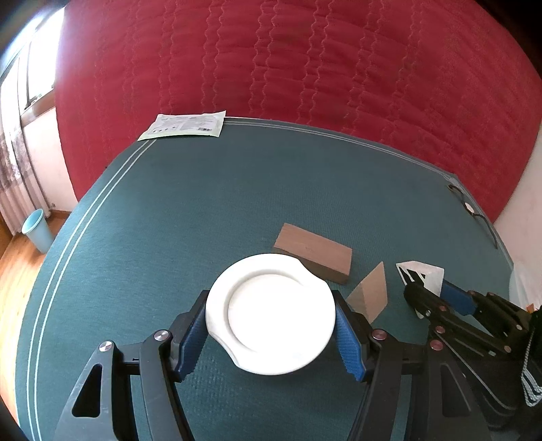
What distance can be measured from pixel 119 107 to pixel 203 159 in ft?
1.146

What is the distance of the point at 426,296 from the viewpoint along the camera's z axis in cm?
12.0

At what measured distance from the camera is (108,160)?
40.7 centimetres

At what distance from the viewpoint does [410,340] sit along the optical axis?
127 mm

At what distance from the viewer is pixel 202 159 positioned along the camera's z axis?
243 mm

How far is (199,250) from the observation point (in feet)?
0.515

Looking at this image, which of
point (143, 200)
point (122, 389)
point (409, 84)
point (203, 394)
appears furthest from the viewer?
point (409, 84)

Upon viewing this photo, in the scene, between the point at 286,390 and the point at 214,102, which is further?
the point at 214,102

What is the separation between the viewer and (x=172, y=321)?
0.387ft

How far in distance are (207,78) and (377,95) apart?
35.0 centimetres

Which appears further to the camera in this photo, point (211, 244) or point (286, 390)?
point (211, 244)

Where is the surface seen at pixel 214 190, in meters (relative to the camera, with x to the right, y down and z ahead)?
(-0.060, -0.050, 0.205)

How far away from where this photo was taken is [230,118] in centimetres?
35.1

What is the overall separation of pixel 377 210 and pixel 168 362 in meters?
0.244

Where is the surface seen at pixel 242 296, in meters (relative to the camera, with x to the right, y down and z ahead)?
(-0.016, 0.030, 0.107)

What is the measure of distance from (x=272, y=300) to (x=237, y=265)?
2.7 centimetres

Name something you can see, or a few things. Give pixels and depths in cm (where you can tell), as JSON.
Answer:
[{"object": "brown rectangular wooden block", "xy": [313, 253], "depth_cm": 15.2}, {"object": "white printed paper packet", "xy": [184, 126], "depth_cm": 29.5}, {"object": "raised ring", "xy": [271, 315]}, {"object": "pale blue plastic bin", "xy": [34, 227]}, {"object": "tan wedge-shaped wooden block", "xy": [370, 292], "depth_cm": 12.8}, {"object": "teal cloth-covered table", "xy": [209, 203], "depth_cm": 19.2}]

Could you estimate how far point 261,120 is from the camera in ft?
1.185
